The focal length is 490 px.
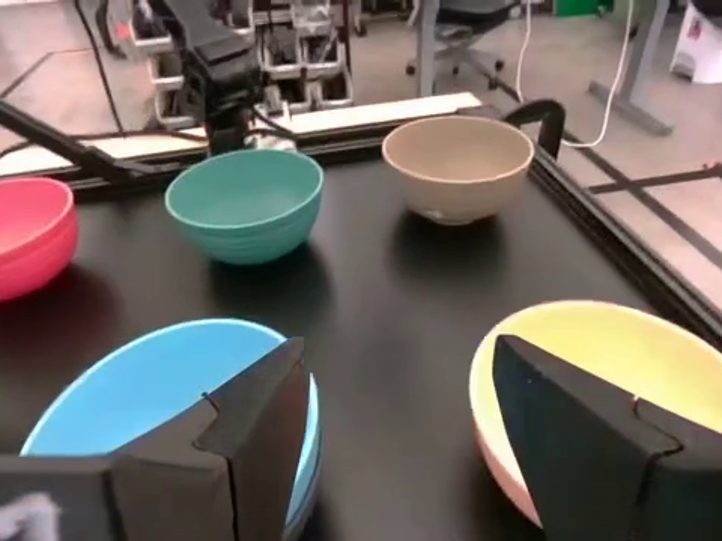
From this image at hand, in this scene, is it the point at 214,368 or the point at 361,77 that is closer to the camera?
the point at 214,368

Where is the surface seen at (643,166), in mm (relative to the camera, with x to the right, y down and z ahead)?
(1415, -525, 2458)

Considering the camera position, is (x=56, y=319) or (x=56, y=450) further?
(x=56, y=319)

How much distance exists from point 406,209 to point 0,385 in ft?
1.38

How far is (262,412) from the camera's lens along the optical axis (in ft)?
0.23

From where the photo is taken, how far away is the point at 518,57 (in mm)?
3723

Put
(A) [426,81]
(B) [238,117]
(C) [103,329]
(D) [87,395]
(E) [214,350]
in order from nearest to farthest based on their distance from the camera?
(D) [87,395]
(E) [214,350]
(C) [103,329]
(B) [238,117]
(A) [426,81]

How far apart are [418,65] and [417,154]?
2.69 meters

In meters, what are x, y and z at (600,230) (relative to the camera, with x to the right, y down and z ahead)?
(0.244, -0.041, 0.499)

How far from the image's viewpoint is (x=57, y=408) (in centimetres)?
26.7

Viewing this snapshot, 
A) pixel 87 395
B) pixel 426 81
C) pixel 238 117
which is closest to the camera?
pixel 87 395

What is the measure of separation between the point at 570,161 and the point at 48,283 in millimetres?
2545

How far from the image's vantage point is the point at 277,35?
2.18 metres

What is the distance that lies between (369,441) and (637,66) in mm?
3352

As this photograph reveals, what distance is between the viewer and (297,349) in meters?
0.10

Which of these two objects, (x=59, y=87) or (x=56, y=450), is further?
(x=59, y=87)

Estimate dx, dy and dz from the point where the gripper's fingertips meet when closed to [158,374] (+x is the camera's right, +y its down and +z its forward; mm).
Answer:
(-140, 48, 205)

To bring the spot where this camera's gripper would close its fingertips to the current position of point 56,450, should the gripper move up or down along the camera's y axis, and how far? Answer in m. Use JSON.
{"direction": "down", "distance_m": 0.077}

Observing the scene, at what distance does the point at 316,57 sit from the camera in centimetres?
224.6

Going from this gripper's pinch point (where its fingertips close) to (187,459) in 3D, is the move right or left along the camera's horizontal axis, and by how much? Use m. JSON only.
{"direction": "left", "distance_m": 0.030}

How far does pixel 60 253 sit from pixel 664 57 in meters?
4.33

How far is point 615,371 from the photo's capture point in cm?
31.8

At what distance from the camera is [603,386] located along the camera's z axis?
3.14 inches

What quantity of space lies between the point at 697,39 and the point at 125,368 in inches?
161.86

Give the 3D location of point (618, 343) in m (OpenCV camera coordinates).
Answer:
(0.168, 0.047, 0.318)

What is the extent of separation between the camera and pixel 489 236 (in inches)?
20.33

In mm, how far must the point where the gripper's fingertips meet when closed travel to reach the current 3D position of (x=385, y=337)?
310
